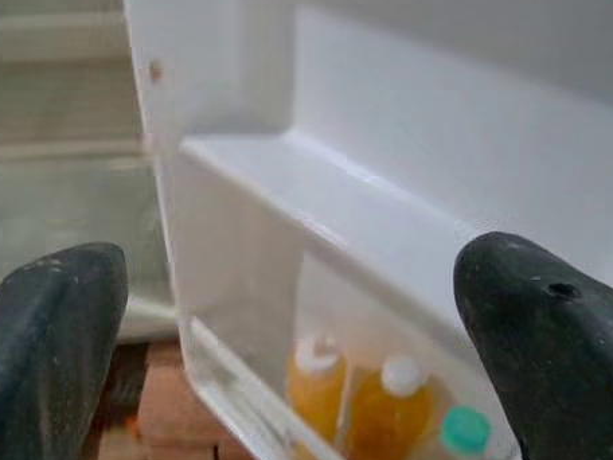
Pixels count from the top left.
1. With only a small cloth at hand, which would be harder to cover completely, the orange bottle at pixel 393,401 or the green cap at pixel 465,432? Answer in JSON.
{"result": "the orange bottle"}
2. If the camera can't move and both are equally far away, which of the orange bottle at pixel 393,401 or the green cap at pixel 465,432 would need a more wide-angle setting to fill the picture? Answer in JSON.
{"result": "the orange bottle"}
